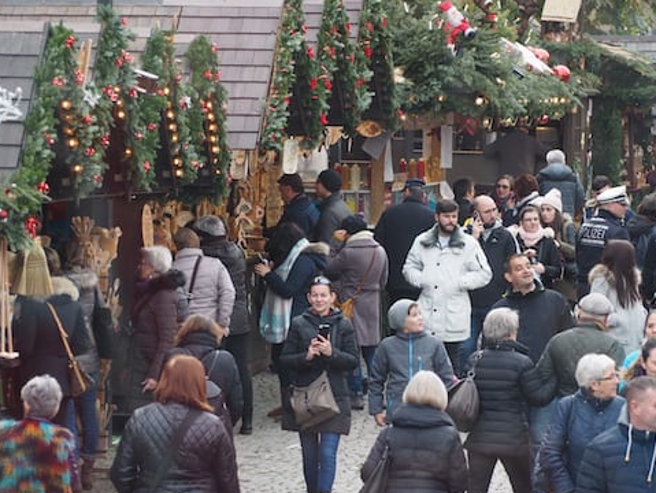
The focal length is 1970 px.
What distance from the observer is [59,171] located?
12225 millimetres

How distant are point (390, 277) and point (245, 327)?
2.20 meters

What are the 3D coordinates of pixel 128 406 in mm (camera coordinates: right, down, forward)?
(-1391, 1111, 13776)

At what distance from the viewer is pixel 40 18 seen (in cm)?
1575

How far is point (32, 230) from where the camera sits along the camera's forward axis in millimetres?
11120

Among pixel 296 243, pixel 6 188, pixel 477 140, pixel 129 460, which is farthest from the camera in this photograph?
pixel 477 140

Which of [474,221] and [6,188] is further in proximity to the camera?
[474,221]

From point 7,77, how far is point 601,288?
4.08 meters

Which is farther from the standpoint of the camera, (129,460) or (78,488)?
(78,488)

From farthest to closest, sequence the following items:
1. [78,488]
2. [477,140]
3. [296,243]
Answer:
[477,140]
[296,243]
[78,488]

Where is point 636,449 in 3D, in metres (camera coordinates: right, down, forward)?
(1.23, 0.81, 7.84)

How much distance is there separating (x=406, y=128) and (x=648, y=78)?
7.49m

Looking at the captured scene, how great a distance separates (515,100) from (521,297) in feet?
24.6

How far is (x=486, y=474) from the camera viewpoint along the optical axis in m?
10.5

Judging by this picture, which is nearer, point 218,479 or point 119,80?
point 218,479

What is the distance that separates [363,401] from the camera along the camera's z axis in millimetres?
15571

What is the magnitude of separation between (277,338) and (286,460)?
1.58m

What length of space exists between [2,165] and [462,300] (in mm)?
4528

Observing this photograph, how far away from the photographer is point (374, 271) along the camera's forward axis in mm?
14961

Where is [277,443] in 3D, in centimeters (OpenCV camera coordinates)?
(-36, 141, 1414)

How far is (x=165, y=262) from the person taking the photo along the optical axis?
1290 centimetres

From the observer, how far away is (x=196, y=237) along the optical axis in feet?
45.3

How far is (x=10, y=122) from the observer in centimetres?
1069
